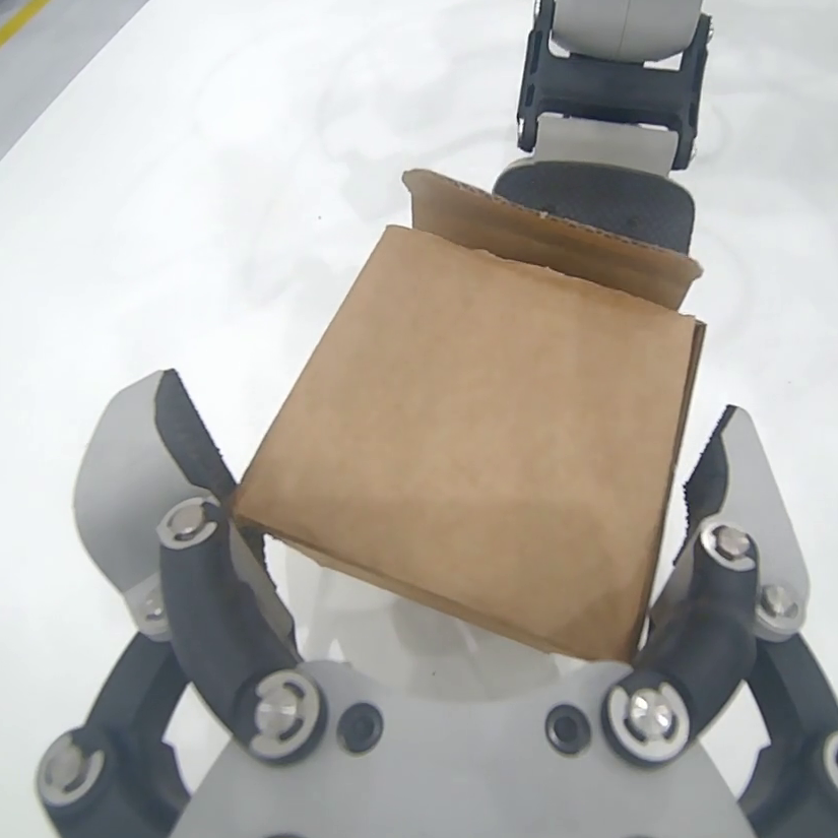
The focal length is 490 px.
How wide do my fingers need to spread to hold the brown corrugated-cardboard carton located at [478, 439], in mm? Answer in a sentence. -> For the brown corrugated-cardboard carton located at [478, 439], the width is 80 millimetres.
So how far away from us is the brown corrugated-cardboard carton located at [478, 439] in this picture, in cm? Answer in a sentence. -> The brown corrugated-cardboard carton located at [478, 439] has a depth from the camera of 10 centimetres.
